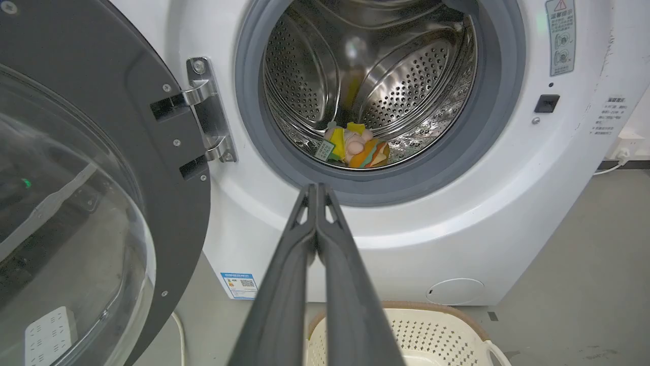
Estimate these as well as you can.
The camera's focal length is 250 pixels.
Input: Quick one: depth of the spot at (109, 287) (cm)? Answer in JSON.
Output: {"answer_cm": 26.5}
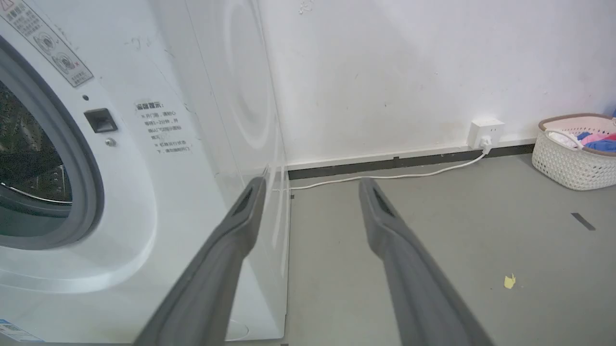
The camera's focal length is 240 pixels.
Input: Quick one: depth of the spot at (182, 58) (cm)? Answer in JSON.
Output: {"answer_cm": 17.8}
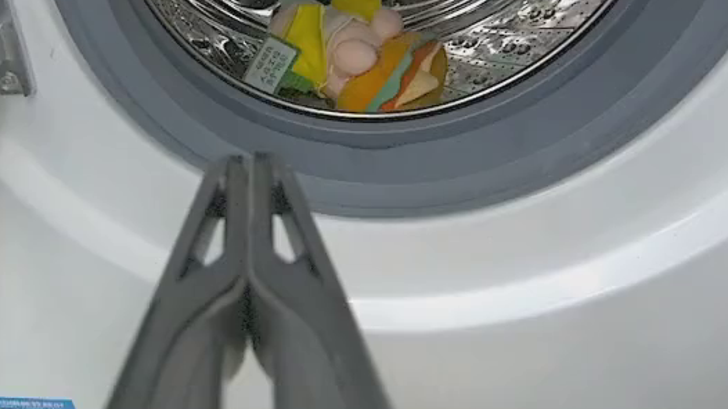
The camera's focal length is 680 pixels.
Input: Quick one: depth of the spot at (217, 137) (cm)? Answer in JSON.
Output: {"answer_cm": 36.8}
